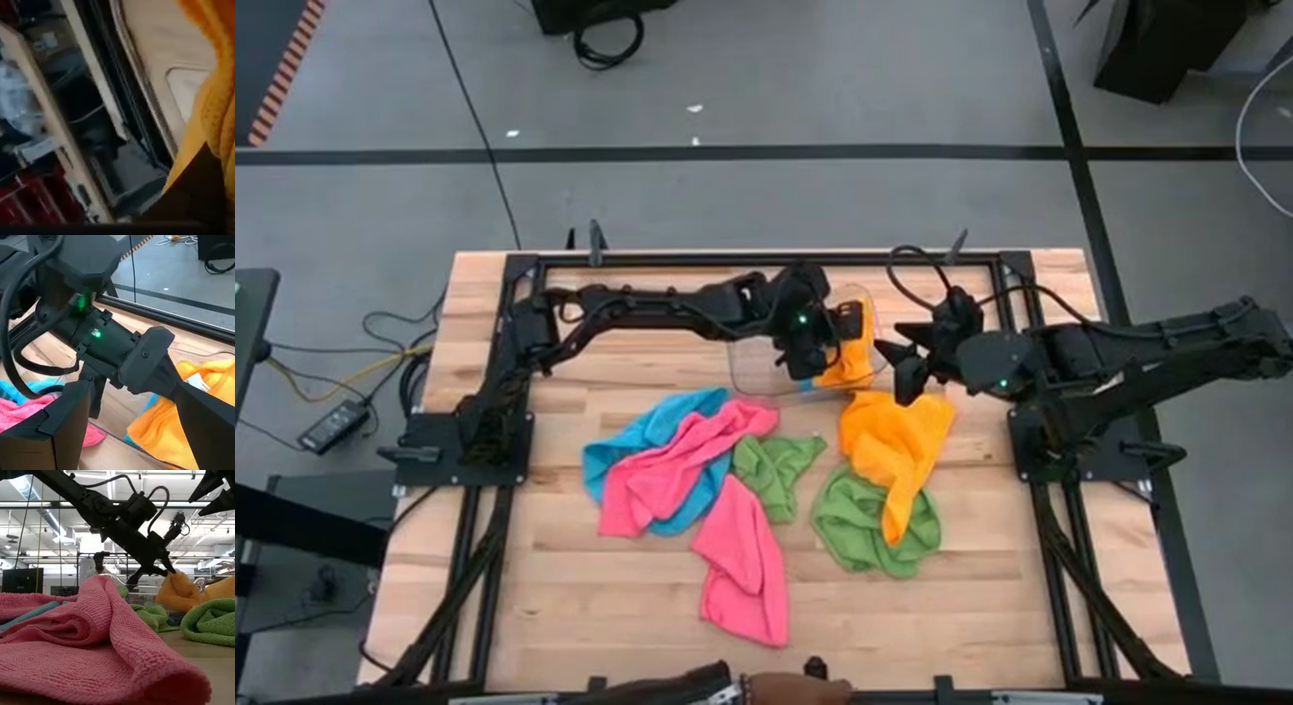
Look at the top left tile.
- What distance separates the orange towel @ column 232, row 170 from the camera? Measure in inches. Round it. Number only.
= 3
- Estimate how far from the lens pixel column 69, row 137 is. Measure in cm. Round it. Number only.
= 164
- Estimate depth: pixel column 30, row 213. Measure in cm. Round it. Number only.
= 396
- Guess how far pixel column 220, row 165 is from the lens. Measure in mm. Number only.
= 81
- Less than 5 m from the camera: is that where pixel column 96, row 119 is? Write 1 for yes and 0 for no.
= 1
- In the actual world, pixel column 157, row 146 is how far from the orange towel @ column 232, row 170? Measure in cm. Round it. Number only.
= 37
